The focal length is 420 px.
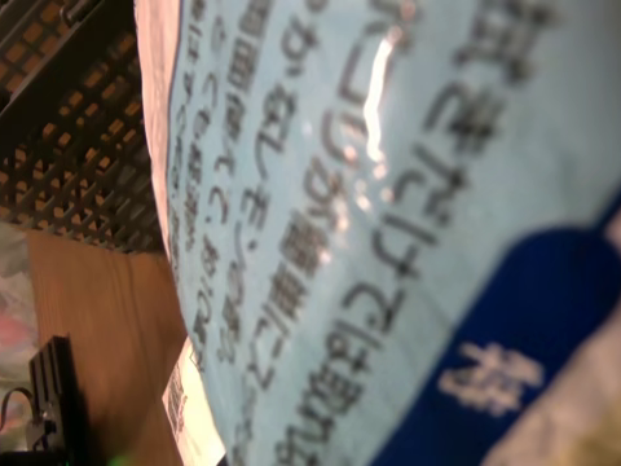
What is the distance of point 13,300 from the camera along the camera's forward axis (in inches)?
38.41

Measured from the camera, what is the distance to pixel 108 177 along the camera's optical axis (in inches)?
17.66

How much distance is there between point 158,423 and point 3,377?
2.853ft

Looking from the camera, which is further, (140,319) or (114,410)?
(140,319)

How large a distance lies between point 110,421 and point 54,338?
191mm

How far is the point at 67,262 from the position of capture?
0.731m

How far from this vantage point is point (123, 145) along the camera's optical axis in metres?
0.430

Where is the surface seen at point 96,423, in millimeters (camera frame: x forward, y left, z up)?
(535, 275, -245)

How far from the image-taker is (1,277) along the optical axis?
0.931 metres

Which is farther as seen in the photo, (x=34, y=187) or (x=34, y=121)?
(x=34, y=187)

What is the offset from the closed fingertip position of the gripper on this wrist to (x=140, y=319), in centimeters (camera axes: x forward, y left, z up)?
(47.5, 23.1, -8.3)

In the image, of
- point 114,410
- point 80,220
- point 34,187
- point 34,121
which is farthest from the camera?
point 114,410

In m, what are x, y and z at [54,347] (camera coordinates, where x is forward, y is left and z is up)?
(0.619, 0.381, -0.171)

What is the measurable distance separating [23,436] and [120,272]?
26.0 cm

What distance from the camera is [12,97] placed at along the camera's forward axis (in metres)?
0.345

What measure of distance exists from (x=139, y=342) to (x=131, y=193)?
20.5 cm

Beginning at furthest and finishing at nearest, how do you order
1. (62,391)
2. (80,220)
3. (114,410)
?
(62,391) > (114,410) > (80,220)

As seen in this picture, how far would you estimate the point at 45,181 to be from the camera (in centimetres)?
41.6

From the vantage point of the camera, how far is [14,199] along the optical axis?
414mm

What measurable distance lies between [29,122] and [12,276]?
0.746 m

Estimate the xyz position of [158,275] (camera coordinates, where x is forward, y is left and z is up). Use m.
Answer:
(0.586, 0.213, -0.059)

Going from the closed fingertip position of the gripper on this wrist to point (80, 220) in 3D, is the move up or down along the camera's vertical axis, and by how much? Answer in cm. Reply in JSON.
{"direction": "up", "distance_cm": 4.8}

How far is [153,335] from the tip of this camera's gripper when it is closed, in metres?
0.503

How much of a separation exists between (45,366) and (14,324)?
52.8 centimetres

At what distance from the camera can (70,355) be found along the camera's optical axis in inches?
24.41

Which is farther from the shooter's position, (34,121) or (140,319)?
(140,319)
